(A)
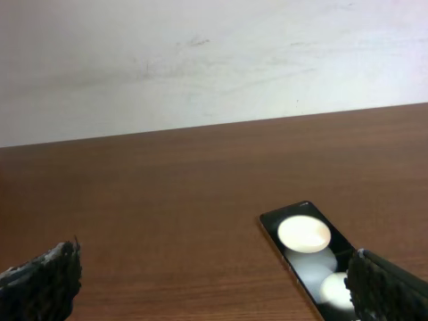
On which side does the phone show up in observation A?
Right.
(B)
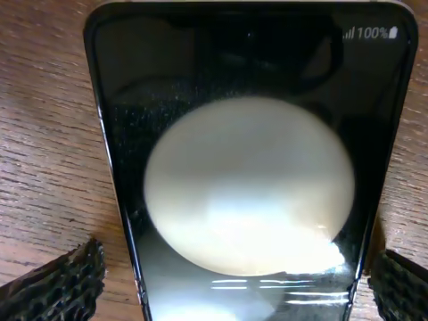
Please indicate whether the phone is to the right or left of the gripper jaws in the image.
Right.
